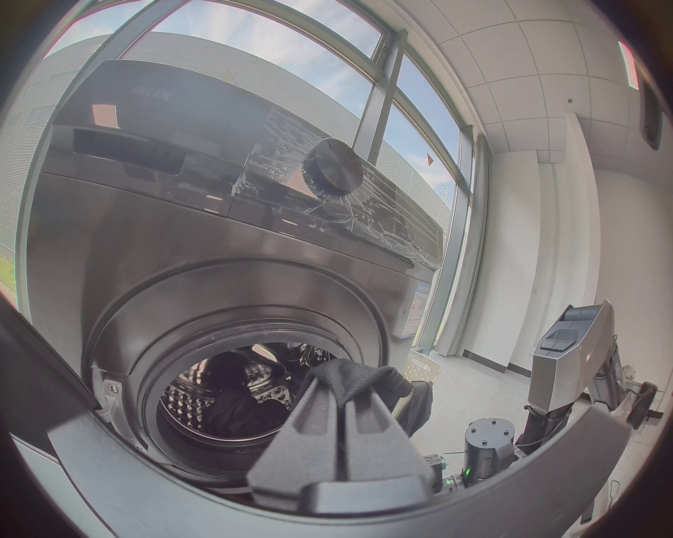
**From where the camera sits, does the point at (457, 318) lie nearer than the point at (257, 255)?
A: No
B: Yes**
A

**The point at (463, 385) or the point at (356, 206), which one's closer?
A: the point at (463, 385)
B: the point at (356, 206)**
B

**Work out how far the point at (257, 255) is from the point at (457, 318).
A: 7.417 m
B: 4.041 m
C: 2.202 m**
C

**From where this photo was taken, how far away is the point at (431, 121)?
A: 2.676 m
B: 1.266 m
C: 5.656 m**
B

